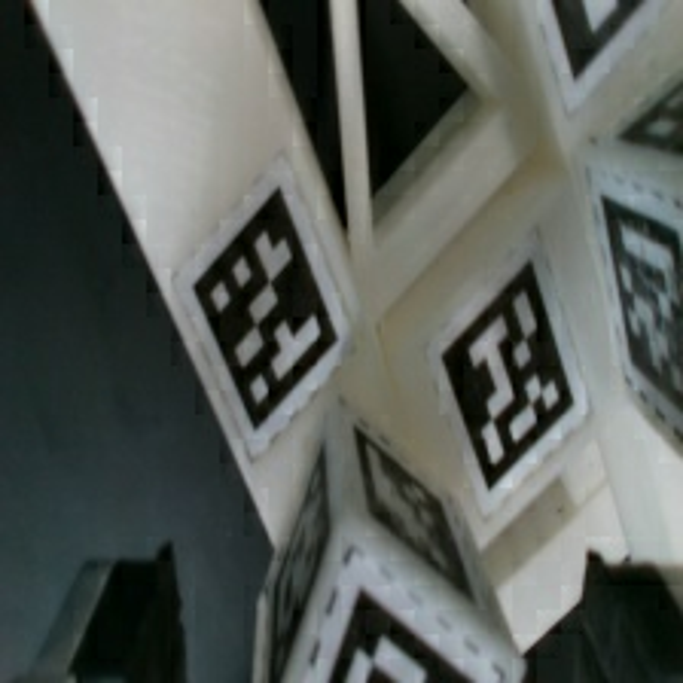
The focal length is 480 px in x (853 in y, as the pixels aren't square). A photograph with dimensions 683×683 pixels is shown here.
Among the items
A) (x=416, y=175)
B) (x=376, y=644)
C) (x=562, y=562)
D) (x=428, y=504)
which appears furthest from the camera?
(x=562, y=562)

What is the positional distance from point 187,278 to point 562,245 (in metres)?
0.072

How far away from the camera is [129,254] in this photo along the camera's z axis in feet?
0.616

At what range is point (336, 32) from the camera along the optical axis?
3.73 inches

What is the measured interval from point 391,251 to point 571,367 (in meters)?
0.039

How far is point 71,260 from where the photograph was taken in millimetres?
187

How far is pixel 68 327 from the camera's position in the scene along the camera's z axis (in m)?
0.191

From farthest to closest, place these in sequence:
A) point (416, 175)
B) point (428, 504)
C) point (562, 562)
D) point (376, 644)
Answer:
point (562, 562), point (416, 175), point (428, 504), point (376, 644)

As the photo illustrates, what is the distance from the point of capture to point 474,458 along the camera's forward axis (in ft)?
0.330

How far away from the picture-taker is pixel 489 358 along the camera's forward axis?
9.7cm

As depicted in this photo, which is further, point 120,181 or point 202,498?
point 202,498

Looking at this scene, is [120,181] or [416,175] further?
[416,175]

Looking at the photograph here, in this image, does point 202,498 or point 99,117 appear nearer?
point 99,117

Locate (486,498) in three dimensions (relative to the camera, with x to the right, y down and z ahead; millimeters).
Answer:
(30, 19, 102)

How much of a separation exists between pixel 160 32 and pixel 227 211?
2.0 centimetres

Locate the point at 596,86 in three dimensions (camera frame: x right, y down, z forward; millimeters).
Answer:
(46, -26, 89)

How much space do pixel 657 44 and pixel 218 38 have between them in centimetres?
8.0

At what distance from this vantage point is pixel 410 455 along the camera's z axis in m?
0.099

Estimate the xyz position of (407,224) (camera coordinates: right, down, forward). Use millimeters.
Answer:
(13, -13, 101)

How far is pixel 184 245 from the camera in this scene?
9.1 centimetres

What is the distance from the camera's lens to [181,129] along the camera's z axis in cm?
8.7

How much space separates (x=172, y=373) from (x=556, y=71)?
158 millimetres

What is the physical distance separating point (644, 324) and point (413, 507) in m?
0.044
